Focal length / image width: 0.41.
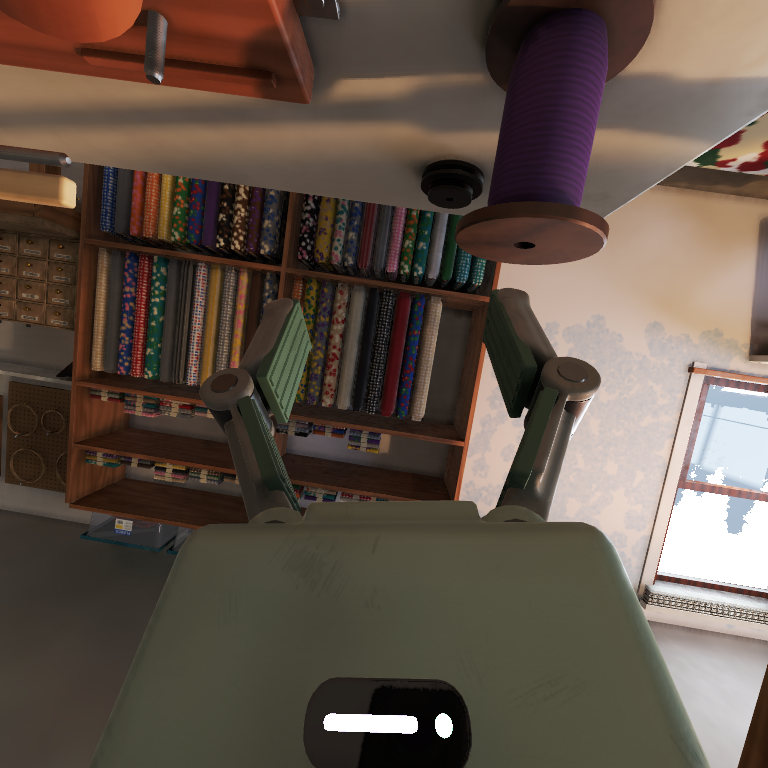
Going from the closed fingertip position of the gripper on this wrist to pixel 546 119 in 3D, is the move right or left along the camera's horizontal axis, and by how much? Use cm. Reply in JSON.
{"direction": "right", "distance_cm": 6.7}

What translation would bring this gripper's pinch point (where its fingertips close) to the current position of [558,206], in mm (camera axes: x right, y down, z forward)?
(67, -52, 5)

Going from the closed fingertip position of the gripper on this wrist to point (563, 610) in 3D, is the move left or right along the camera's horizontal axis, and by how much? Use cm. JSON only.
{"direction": "right", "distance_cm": 2.0}

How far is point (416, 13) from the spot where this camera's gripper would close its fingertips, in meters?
0.16

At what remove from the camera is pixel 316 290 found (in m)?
1.53

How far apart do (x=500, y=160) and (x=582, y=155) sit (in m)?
0.04

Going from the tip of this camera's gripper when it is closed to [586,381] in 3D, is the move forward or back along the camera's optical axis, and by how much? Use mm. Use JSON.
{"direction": "back", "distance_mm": 43}

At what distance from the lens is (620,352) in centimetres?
178.4

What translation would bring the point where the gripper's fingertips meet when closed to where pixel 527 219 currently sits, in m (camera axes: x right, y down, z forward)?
(0.057, -0.049, 0.010)

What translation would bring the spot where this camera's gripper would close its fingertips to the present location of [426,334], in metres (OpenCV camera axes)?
(0.185, -0.200, 1.388)

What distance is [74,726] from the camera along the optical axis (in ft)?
3.43

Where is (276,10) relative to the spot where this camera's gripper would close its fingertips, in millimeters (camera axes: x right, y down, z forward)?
(-52, -147, 19)

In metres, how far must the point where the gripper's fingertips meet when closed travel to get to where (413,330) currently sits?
1.41

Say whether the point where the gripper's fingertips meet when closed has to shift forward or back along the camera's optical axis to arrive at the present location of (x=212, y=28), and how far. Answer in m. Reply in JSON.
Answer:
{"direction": "forward", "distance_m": 0.032}

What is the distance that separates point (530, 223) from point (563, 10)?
9.4 centimetres

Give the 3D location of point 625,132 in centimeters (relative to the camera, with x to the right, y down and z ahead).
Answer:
(15.8, -16.5, 22.4)

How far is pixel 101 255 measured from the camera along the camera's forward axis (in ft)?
5.09

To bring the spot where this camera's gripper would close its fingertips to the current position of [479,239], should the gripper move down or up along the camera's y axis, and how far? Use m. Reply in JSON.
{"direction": "up", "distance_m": 0.054}

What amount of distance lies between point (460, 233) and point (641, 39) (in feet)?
0.38

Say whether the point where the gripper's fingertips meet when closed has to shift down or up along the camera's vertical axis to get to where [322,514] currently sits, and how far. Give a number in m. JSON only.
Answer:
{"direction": "down", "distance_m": 0.045}
